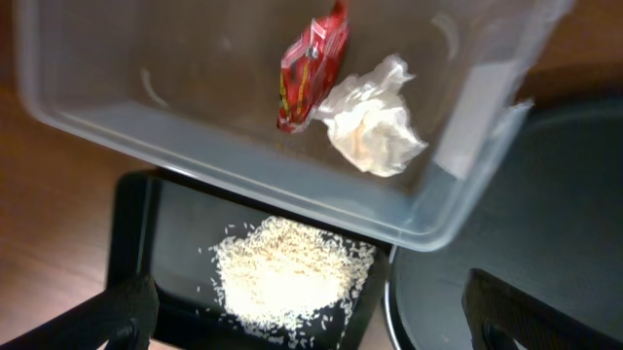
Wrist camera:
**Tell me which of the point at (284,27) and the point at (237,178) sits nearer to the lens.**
the point at (237,178)

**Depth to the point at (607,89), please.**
257 mm

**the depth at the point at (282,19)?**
279 mm

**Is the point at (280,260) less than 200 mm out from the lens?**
no

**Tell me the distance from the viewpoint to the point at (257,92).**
299 mm

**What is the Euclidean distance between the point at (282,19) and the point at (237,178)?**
152 mm

